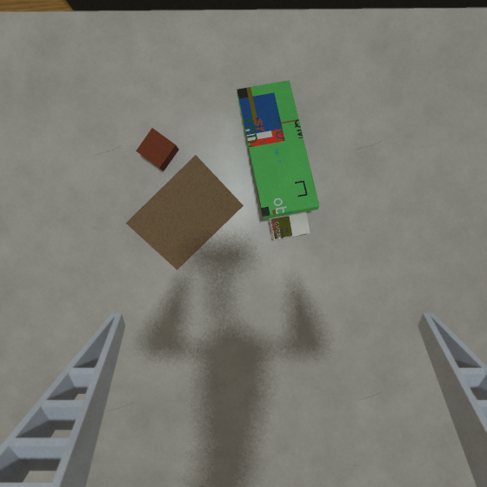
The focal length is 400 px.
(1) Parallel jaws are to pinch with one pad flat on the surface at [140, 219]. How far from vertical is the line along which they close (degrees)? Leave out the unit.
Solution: 15
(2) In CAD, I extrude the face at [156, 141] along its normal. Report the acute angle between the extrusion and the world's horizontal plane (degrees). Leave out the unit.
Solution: 90
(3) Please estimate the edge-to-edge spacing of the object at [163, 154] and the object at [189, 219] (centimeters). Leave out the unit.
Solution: 1.6
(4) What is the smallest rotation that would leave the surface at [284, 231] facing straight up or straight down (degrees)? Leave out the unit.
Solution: 0
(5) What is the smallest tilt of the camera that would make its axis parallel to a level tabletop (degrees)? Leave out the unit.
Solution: 86
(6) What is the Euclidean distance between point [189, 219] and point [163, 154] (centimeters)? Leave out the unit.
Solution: 8.3
